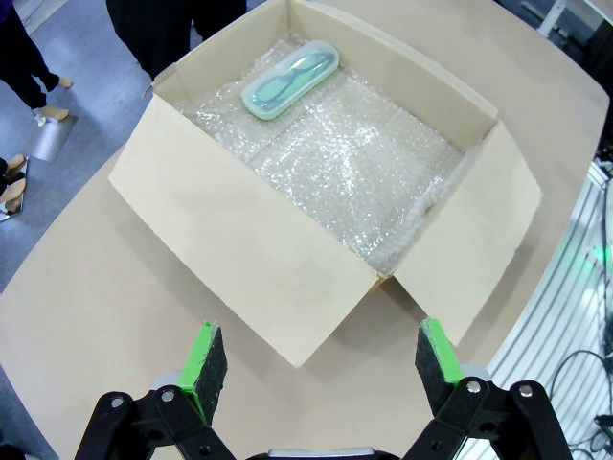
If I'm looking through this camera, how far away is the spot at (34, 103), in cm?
134.8 centimetres
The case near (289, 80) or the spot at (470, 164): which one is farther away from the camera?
the case near (289, 80)
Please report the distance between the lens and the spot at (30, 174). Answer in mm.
1470 millimetres
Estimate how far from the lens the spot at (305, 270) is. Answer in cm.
33.0 centimetres
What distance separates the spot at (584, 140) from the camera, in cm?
48.5 centimetres
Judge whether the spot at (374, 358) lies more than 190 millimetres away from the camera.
yes
